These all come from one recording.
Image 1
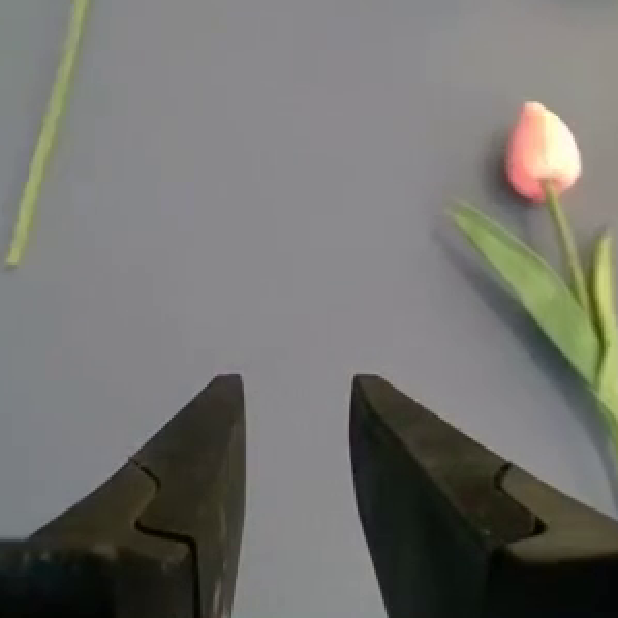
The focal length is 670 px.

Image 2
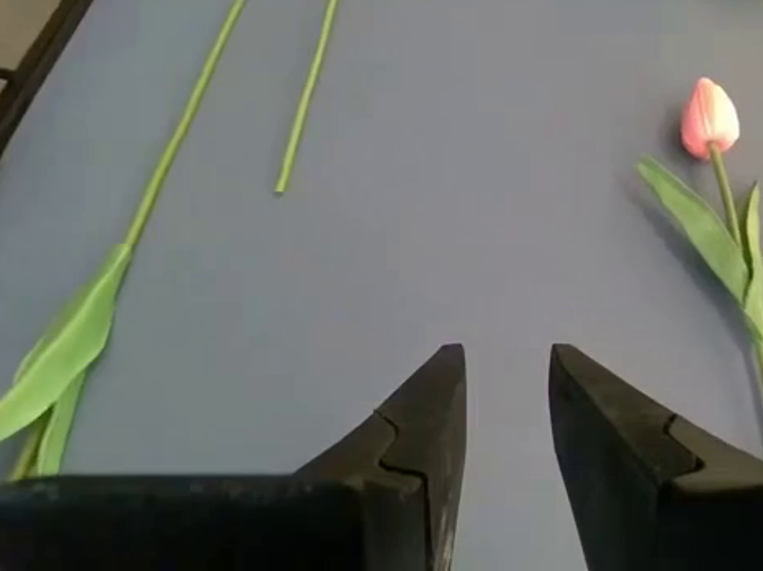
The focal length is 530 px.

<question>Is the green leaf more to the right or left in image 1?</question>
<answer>right</answer>
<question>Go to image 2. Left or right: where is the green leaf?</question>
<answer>left</answer>
